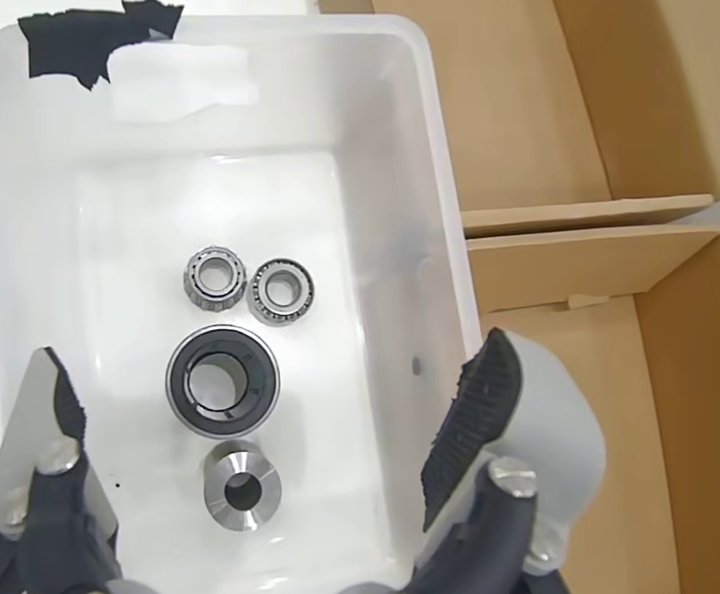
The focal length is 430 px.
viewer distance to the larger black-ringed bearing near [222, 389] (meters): 0.195
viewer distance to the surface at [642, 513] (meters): 0.316
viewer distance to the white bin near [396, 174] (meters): 0.234
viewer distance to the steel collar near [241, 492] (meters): 0.192
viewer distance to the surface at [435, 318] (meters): 0.212
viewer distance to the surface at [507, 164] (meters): 0.334
